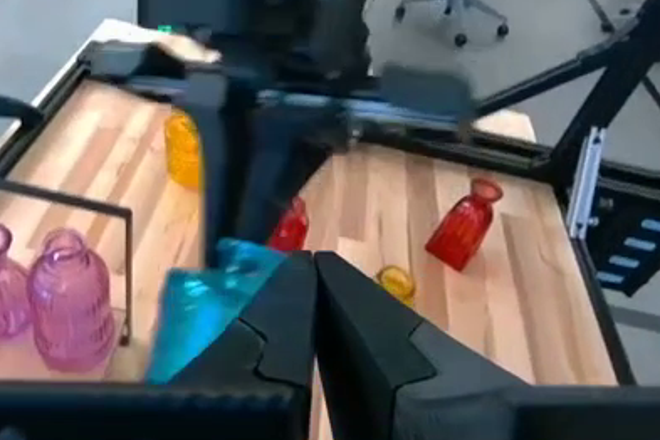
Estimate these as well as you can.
1. A laser rangefinder at the camera fires one pulse that strikes both the red vase near (454,244) and the pink vase near (69,271). Does the reflection off the red vase near (454,244) come back later?
(A) no
(B) yes
(B)
2. If the red vase near (454,244) were put where the pink vase near (69,271) is and the pink vase near (69,271) where the red vase near (454,244) is, would the pink vase near (69,271) be moving away from the camera?
(A) yes
(B) no
(A)
3. To slide the red vase near (454,244) away from the centre of the photo, which side of it should I push, left or right?
(A) left
(B) right
(A)
4. If this photo were cropped to just its left half, would most of the red vase near (454,244) survive the crop?
(A) no
(B) yes
(A)
5. If air were blown at the pink vase near (69,271) from the outside inward toward the photo's middle, which way would the pink vase near (69,271) be pushed, left or right?
(A) left
(B) right
(B)
